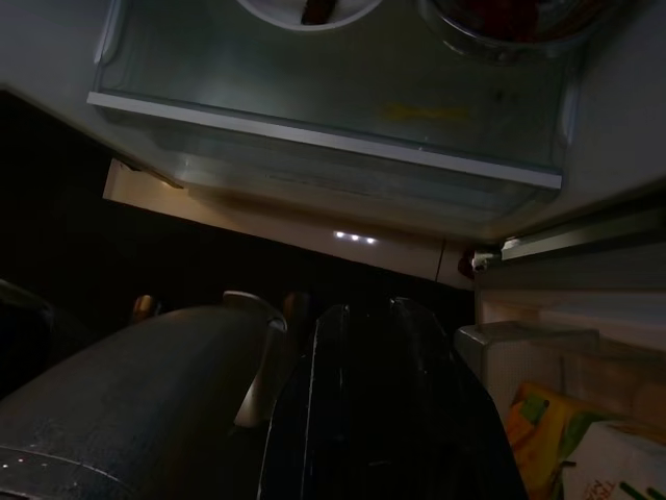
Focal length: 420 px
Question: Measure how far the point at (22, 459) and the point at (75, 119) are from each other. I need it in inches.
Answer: 15.1 in.

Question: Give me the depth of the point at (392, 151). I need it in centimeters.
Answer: 37.6 cm.

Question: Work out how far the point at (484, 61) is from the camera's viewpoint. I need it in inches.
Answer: 14.3 in.

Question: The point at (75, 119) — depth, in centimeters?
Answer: 42.2 cm.

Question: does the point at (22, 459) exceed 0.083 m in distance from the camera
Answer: Yes.

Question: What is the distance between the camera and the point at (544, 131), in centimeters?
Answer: 36.0 cm.

